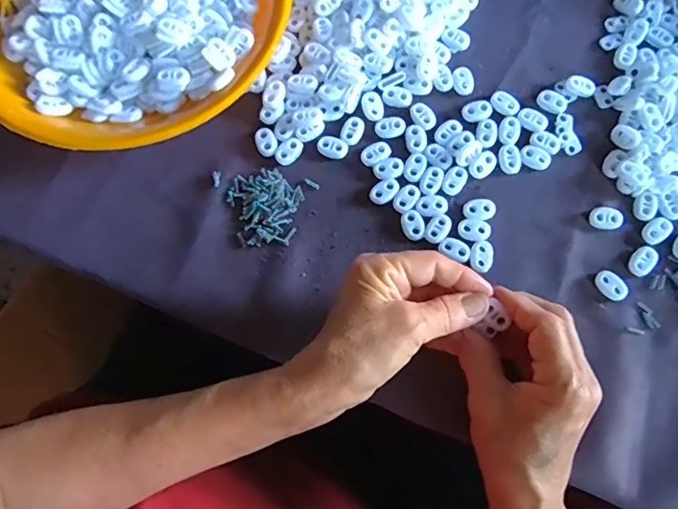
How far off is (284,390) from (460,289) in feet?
0.373

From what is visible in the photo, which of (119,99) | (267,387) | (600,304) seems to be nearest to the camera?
(267,387)

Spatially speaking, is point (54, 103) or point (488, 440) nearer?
point (488, 440)

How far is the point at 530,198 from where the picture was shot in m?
0.366

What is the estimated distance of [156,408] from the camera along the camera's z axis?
0.962ft

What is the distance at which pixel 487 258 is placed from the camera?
355 mm

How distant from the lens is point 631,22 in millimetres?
392

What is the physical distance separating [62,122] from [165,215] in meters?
0.098

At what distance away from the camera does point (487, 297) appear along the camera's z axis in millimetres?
299

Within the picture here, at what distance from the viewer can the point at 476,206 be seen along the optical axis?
0.365 metres

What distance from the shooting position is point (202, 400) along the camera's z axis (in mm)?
287

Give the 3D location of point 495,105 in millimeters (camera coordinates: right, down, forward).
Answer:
(119, -112, 383)

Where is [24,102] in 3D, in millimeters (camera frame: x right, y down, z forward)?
(-221, -108, 389)

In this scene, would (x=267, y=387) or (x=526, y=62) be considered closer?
(x=267, y=387)

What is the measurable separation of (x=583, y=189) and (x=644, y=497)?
206mm

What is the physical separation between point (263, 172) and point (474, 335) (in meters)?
0.190

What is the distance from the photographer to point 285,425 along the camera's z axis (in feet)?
0.918

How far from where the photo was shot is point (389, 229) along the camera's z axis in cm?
37.0

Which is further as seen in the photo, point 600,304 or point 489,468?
point 600,304

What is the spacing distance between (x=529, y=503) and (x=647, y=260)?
0.610 ft

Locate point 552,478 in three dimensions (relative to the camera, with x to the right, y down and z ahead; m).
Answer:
(0.115, 0.120, 0.274)

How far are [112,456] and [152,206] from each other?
0.174m

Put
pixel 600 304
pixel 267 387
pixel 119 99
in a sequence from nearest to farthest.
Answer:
pixel 267 387
pixel 600 304
pixel 119 99
